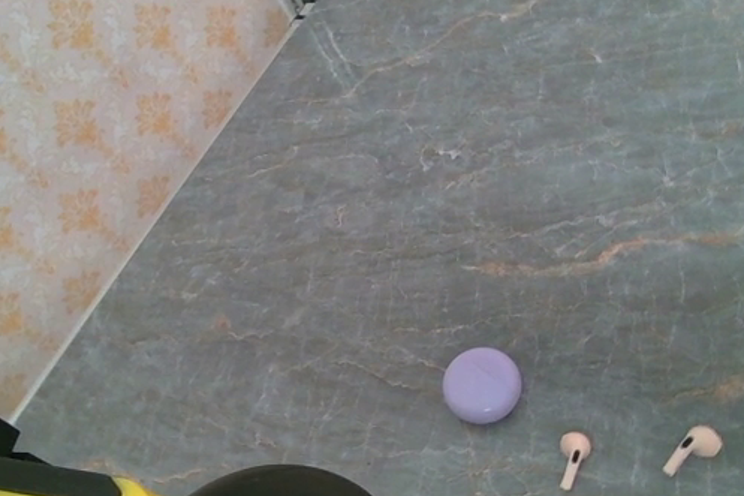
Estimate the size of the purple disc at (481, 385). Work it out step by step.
Actual size ~ 4.8 cm
Edge pixels: (443, 385), (521, 385)
Apparent size = 521 - 443 = 78 px
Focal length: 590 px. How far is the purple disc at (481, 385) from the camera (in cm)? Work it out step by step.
Depth = focal length * actual size / apparent size = 590 * 4.8 / 78 = 36.3 cm
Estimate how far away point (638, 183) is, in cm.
40.4
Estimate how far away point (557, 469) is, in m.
0.34
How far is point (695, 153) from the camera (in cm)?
39.6
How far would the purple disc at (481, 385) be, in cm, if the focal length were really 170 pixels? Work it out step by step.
Depth = focal length * actual size / apparent size = 170 * 4.8 / 78 = 10.5 cm
